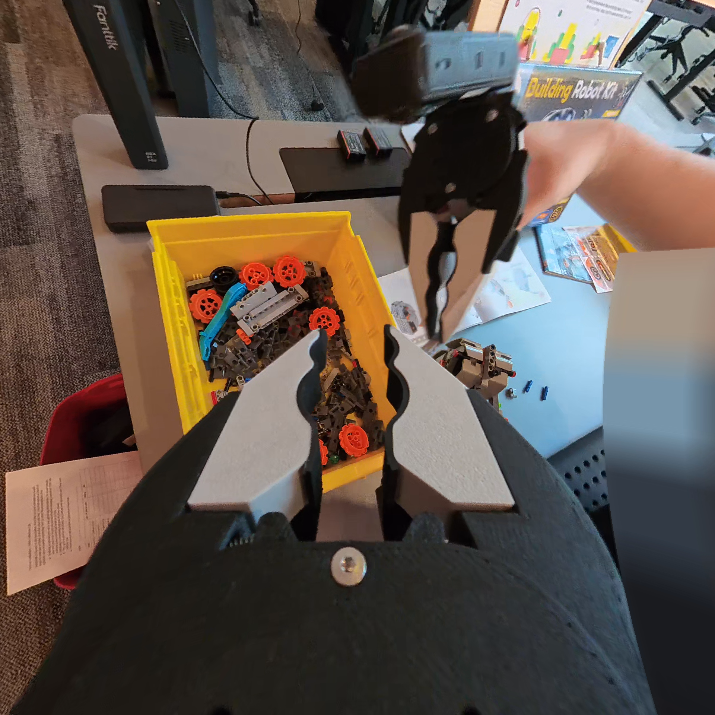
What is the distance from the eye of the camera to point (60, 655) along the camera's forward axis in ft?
0.145

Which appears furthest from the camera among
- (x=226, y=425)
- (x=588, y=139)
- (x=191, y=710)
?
(x=588, y=139)

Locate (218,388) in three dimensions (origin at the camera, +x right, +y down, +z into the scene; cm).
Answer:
(-16.0, 3.6, 34.6)

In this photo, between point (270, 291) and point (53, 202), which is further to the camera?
point (53, 202)

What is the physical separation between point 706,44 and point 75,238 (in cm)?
639.0

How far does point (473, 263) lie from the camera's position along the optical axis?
211 millimetres

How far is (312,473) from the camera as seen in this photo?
0.073 m

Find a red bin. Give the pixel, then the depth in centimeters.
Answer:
(85, 418), 75.3 centimeters

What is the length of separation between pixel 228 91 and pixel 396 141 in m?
1.446

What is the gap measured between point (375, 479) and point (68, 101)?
188.1 centimetres

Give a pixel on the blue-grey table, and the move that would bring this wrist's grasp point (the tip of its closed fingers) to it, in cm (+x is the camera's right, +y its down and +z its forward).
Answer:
(557,387), offset (33.2, 6.3, 34.5)

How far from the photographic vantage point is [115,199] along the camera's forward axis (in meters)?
0.368

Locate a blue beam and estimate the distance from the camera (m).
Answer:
(222, 317), 0.344 m

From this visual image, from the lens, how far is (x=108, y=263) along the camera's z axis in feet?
1.176

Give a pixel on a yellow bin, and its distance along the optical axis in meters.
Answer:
(251, 228), 0.331 meters

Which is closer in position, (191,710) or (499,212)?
(191,710)

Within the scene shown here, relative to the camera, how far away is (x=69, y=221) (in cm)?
105.7

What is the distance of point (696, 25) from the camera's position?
2025 millimetres

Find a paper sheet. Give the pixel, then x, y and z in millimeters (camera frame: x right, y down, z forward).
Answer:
(58,518), at (-609, 328, 610)

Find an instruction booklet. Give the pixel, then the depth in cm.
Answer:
[499, 290], 52.4 cm

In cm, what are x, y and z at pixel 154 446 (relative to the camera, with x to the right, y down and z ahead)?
(-21.0, 9.2, 31.1)

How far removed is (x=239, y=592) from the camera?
0.047 meters

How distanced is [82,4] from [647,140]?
1.601 feet
